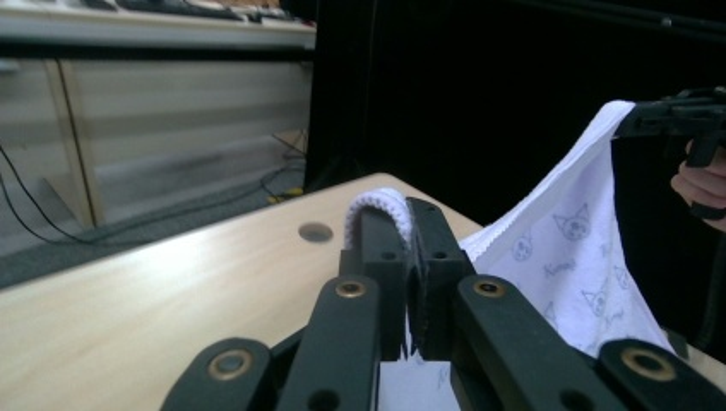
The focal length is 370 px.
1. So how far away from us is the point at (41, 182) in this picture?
1.301 metres
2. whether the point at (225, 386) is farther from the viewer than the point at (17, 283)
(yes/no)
no
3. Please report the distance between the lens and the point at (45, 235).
1.300 metres
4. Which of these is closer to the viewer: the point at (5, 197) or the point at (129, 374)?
the point at (129, 374)
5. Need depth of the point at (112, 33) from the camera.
1.089 metres
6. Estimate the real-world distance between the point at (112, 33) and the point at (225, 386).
1.375 metres
